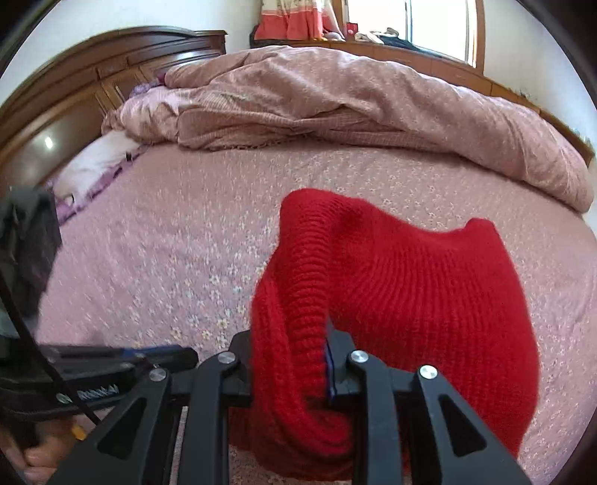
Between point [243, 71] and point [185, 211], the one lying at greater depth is point [243, 71].
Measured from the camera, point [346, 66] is 0.329 meters away.
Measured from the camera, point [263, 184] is 0.350 meters away.
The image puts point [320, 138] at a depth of 0.430 meters.
